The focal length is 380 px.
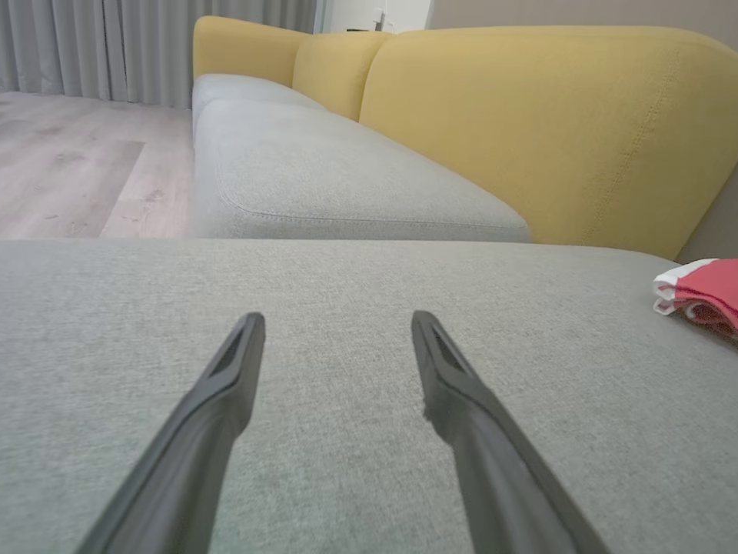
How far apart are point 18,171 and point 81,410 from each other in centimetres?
166.9

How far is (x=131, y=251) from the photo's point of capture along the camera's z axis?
0.258 meters

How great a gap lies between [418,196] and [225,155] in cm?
34.8

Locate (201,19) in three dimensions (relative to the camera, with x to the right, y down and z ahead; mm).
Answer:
(-1025, -1586, 2249)

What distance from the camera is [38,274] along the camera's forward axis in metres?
0.203

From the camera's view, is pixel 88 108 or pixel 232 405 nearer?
pixel 232 405

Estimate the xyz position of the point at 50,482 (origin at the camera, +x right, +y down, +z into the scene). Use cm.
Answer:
(-10.2, 6.6, 10.6)

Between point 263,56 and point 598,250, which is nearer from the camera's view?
point 598,250

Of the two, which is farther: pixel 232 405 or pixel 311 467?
pixel 311 467

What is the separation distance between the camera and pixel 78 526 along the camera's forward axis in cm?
9.8

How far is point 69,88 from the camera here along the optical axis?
2.630 meters

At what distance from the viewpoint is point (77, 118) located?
2.070 metres

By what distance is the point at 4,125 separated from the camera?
5.639 ft

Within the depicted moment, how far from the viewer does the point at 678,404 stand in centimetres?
21.5

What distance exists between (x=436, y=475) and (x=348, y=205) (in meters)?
0.441

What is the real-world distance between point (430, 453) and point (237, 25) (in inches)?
110.73

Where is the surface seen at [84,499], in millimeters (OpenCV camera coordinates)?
(-89, 70, 104)

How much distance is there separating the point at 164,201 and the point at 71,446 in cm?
135.3

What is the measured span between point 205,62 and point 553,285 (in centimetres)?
267.6

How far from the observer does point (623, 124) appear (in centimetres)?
62.1

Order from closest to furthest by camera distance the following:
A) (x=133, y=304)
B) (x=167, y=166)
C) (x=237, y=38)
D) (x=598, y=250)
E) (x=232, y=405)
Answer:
1. (x=232, y=405)
2. (x=133, y=304)
3. (x=598, y=250)
4. (x=167, y=166)
5. (x=237, y=38)

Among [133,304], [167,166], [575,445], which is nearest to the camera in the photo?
[575,445]

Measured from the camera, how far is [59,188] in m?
1.192
